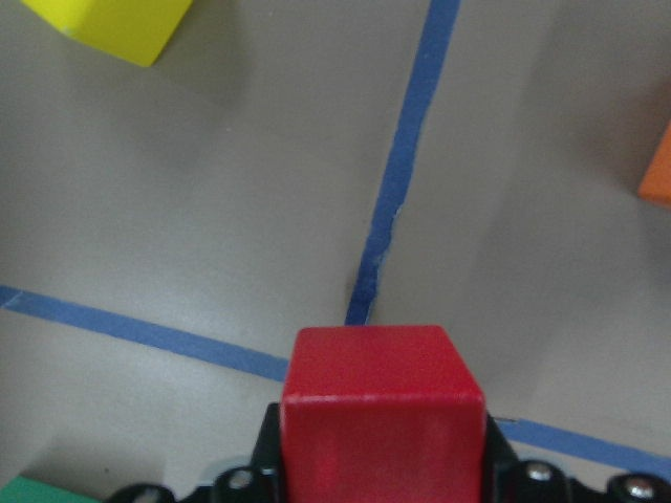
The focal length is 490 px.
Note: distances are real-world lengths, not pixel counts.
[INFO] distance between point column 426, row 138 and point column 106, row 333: 14.7 cm.
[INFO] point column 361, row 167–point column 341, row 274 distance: 4.0 cm.
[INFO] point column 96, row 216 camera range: 18.8 cm.
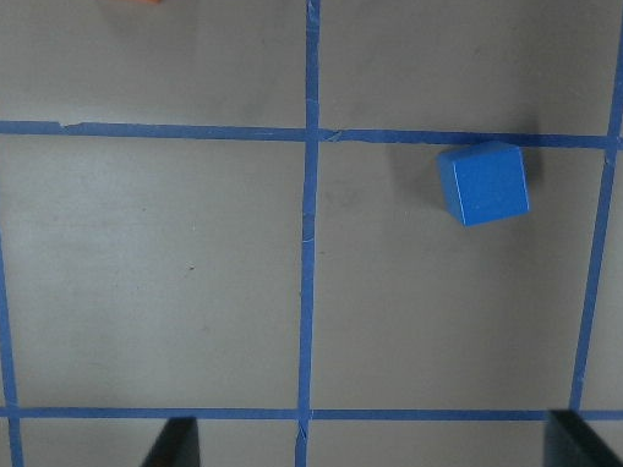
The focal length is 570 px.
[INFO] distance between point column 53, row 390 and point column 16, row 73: 25.7 cm.
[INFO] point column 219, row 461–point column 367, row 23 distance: 38.4 cm.
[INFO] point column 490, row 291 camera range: 46.8 cm.
